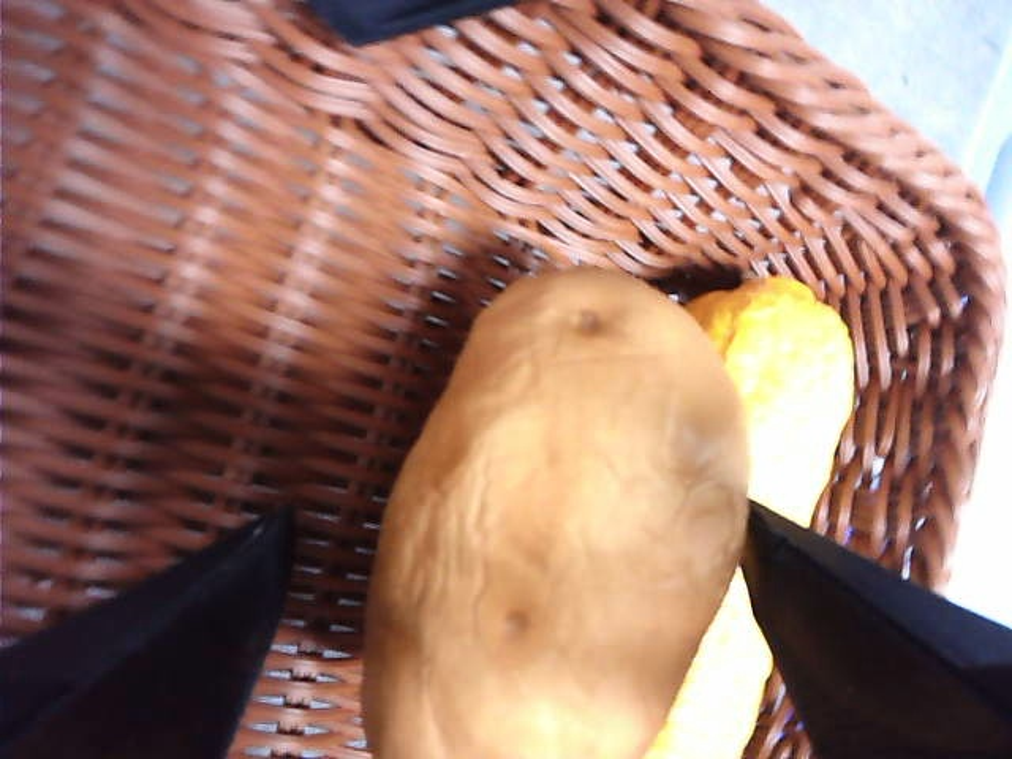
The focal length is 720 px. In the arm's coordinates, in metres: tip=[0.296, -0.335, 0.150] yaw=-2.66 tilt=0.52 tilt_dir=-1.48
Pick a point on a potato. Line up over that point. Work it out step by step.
Potato: pixel (563, 533)
Going straight down, the gripper lands at: (517, 525)
Gap right in the picture ≈ -0.001 m
Gap up in the picture ≈ 0.002 m
Picture right, in the arm's axes = (cos(yaw), sin(yaw)) = (cos(-2.66), sin(-2.66)) = (-0.886, -0.463)
Picture up, in the arm's axes = (-sin(yaw), cos(yaw)) = (0.463, -0.886)
Move = gap right × picture right + gap up × picture up = -0.001 × (-0.886, -0.463) + 0.002 × (0.463, -0.886) = (0.002, -0.001) m
Target = tip + move = (0.296, -0.335) + (0.002, -0.001) = (0.298, -0.336) m
Length of the move = √(0.002² + (-0.001)²) = 0.002 m
Already lined up (within 0.02 m)? 0.002 < 0.02, so yes
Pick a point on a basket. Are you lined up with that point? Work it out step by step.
Basket: pixel (264, 217)
Going straight down, the gripper lands at: (517, 525)
Gap right in the picture ≈ -0.049 m
Gap up in the picture ≈ 0.062 m
Picture right, in the arm's axes = (cos(yaw), sin(yaw)) = (cos(-2.66), sin(-2.66)) = (-0.886, -0.463)
Picture up, in the arm's axes = (-sin(yaw), cos(yaw)) = (0.463, -0.886)
Move = gap right × picture right + gap up × picture up = -0.049 × (-0.886, -0.463) + 0.062 × (0.463, -0.886) = (0.072, -0.032) m
Target = tip + move = (0.296, -0.335) + (0.072, -0.032) = (0.368, -0.367) m
Length of the move = √(0.072² + (-0.032)²) = 0.079 m
Lined up (within 0.02 m)? 0.079 ≥ 0.02, so no
